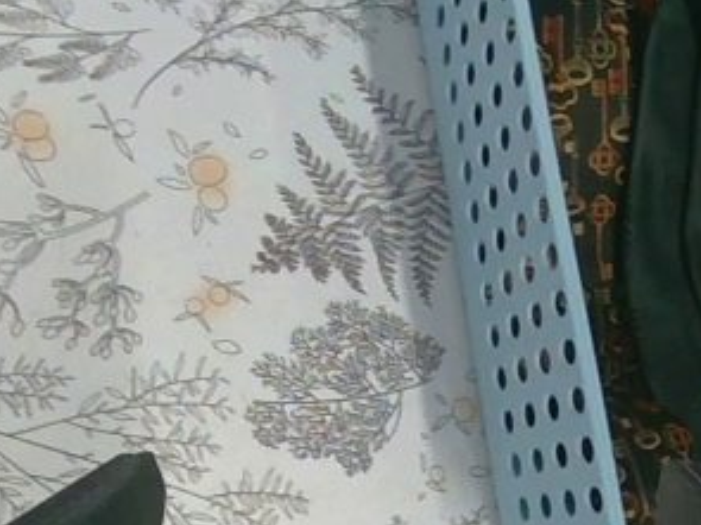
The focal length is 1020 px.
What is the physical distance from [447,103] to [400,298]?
0.073 m

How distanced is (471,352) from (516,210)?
6.8cm

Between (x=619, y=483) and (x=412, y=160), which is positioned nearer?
(x=619, y=483)

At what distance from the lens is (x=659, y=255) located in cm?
35.8

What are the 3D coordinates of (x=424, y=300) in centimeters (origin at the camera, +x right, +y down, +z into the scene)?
(2.7, 1.4, 36.9)

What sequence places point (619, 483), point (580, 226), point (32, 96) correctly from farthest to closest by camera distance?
point (580, 226) > point (32, 96) > point (619, 483)

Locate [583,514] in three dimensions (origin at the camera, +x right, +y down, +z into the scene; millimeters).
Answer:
(70, 75, 295)

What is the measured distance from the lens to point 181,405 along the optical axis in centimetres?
32.9

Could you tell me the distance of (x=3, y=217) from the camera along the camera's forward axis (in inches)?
12.87

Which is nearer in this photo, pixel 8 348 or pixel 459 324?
pixel 8 348

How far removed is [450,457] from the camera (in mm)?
356

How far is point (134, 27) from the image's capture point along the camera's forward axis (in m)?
0.360

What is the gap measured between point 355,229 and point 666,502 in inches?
9.15

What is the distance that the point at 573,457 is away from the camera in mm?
300

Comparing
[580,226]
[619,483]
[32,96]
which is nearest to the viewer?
[619,483]

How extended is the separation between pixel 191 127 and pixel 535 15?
0.122 metres

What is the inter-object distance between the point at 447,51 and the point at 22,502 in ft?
0.690

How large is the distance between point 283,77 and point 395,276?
82mm

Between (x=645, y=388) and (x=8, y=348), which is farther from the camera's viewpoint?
(x=645, y=388)

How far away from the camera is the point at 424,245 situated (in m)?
0.375

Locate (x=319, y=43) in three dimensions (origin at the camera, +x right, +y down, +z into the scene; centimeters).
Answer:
(-1.0, -7.9, 38.4)

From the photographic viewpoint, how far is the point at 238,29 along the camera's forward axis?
37.4 centimetres

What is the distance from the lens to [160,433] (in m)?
0.324
